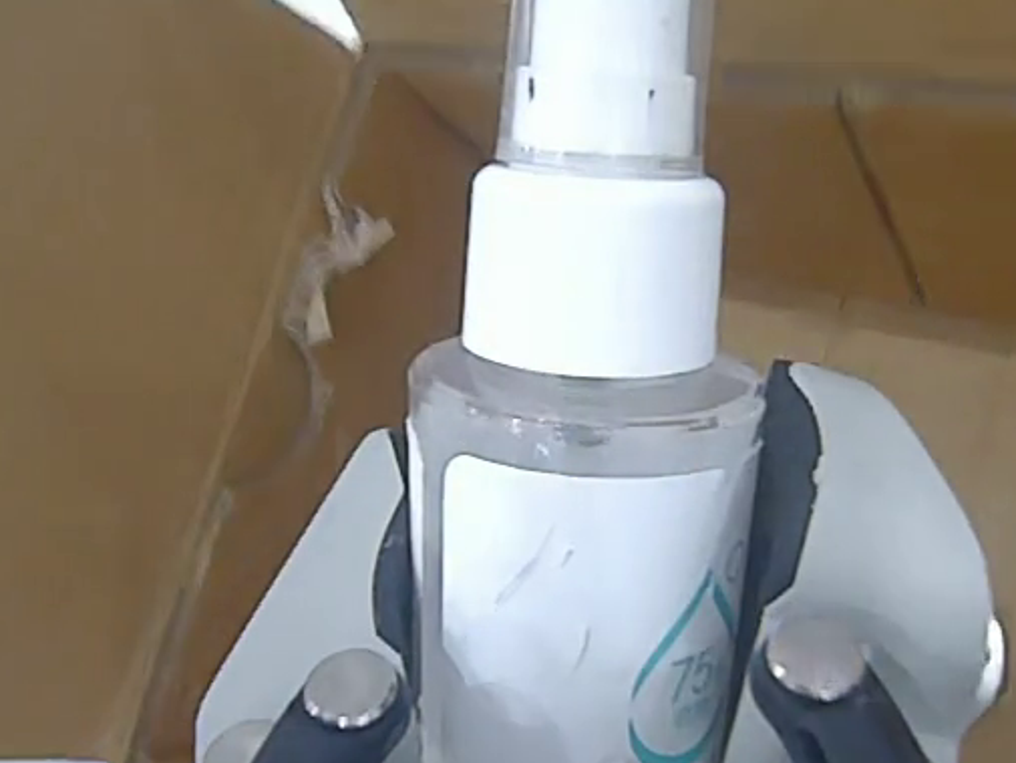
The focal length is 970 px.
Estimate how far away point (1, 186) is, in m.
0.232
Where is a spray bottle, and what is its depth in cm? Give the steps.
Position in the image: (586, 443)
Endpoints: (413, 467), (753, 467)
Span in the image = 753 - 413 = 340 px
Physical span ~ 3.8 cm
Depth = focal length * physical span / span in the image = 970 * 3.8 / 340 = 10.8 cm
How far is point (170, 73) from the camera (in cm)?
25.4
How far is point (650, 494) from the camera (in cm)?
10.1
